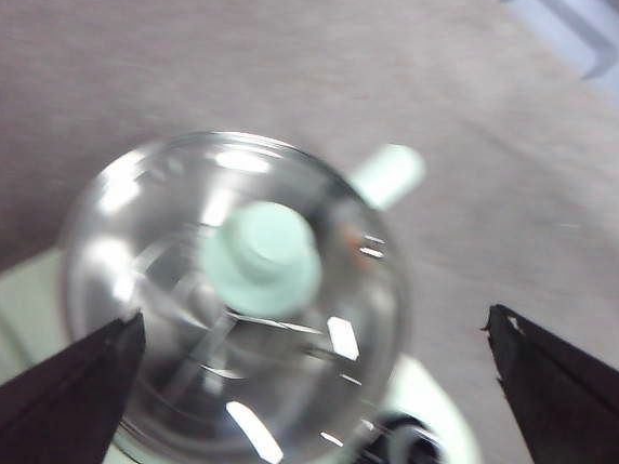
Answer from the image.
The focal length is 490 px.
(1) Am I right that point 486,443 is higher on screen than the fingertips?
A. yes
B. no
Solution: B
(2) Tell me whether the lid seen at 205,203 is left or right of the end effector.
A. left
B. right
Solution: A
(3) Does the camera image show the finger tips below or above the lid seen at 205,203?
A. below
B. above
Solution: A
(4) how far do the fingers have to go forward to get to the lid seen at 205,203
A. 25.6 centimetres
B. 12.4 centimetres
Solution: B
